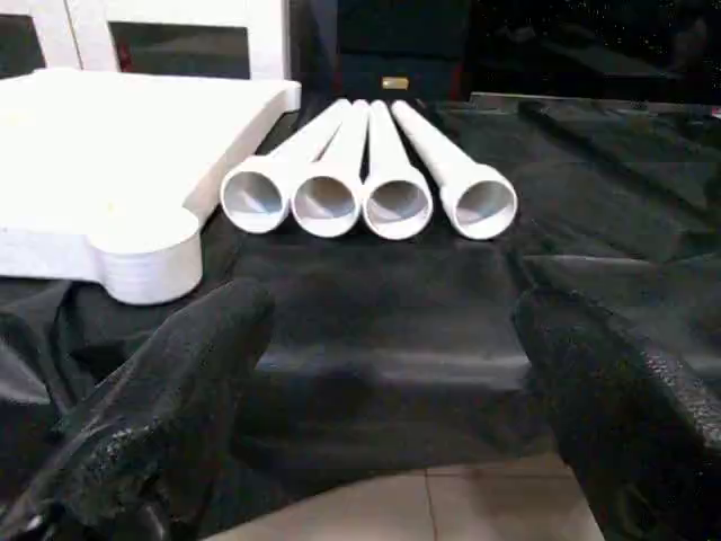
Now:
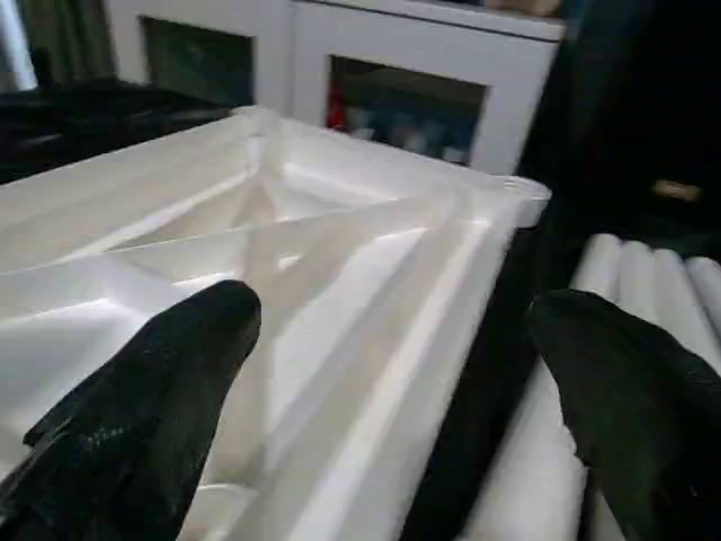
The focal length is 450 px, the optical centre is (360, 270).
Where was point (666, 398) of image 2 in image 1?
on the gripper
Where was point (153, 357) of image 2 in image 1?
on the gripper
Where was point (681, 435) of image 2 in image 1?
on the gripper
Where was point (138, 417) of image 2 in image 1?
on the gripper
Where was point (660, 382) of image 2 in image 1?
on the gripper
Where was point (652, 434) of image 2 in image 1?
on the gripper
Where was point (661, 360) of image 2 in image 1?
on the gripper
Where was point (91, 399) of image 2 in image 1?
on the gripper
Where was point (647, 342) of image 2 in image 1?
on the gripper
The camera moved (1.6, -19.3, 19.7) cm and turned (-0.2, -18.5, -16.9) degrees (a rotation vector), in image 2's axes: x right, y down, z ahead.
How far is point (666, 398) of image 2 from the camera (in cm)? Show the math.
Match in image 1: it moves with the camera, so can't triangulate
Depth by eye: about 6.5 cm
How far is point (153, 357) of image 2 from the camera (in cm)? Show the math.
Match in image 1: it moves with the camera, so can't triangulate
Depth by eye: about 6.9 cm
